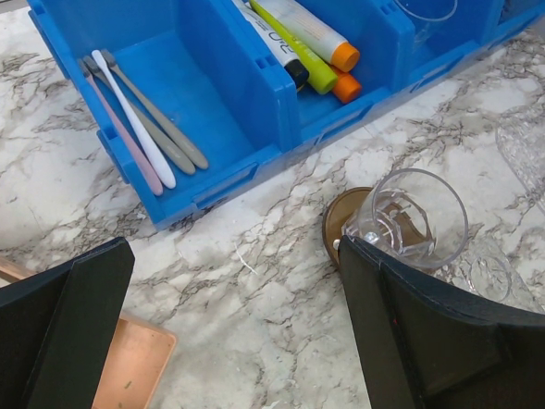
How far to the side of the end effector does the blue bin at <258, 83> lie? (in cm) Answer: 1.5 to the right
How far must I push the gripper forward so the fingertips line up with the blue bin at <258, 83>? (in cm) Just the number. Answer: 20.9
